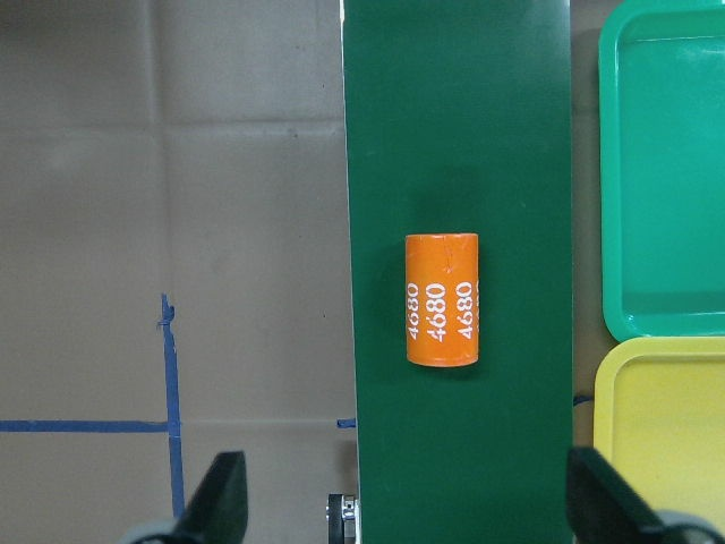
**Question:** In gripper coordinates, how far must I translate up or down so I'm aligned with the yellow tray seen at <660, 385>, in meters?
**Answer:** 0.059 m down

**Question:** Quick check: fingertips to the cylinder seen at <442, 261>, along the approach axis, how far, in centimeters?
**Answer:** 17.0 cm

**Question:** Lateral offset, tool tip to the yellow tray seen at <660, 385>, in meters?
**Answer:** 0.228 m to the right

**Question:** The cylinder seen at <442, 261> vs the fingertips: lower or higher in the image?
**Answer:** higher

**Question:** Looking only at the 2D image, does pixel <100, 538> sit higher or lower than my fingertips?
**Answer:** lower

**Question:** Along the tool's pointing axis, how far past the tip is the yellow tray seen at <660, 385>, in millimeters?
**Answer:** 260 mm

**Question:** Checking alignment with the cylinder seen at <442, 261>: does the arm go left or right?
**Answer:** right

